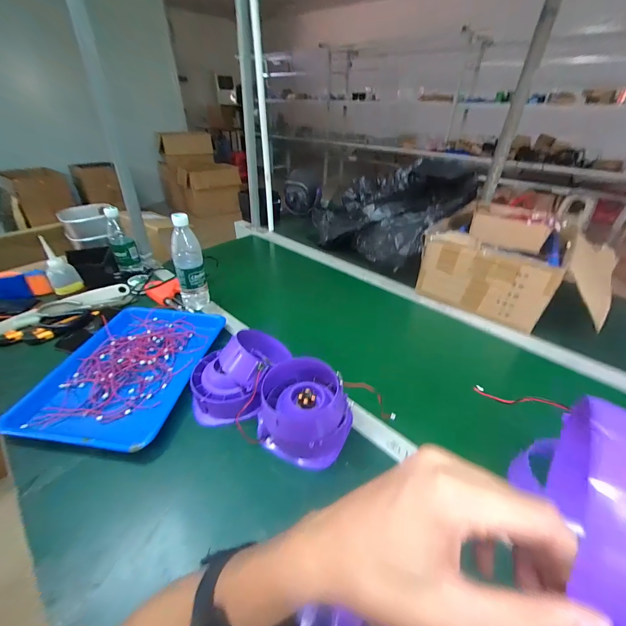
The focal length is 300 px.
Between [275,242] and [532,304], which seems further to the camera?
[275,242]

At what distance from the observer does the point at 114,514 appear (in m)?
0.393

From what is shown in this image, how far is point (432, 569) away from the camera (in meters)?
0.131

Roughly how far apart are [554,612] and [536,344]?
67.7cm

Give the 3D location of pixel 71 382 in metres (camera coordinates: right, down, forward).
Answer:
(-0.440, 0.127, 0.547)

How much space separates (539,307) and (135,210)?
3.488 feet

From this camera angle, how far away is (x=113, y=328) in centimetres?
64.3

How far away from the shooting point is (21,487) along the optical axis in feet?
1.305

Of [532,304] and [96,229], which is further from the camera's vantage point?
[96,229]

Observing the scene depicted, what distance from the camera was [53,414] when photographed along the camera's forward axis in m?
0.487

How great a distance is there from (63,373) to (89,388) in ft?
0.171

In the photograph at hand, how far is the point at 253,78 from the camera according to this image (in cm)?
94.5

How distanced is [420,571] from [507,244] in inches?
33.58

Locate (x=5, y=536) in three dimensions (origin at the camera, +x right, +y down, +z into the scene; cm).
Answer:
(-97.9, 71.0, 95.0)

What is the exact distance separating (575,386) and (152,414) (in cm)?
80.1

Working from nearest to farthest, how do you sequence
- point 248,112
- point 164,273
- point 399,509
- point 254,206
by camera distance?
point 399,509, point 164,273, point 248,112, point 254,206

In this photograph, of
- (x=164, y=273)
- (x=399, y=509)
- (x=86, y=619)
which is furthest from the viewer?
(x=164, y=273)

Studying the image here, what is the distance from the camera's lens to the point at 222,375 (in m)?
0.509

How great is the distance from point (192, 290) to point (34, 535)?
1.689 ft

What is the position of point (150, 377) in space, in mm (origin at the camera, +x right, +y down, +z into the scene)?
(-307, 121, 566)

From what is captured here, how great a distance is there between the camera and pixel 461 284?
74.6cm

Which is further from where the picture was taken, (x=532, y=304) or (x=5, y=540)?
(x=5, y=540)

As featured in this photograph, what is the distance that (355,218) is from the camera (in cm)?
94.7
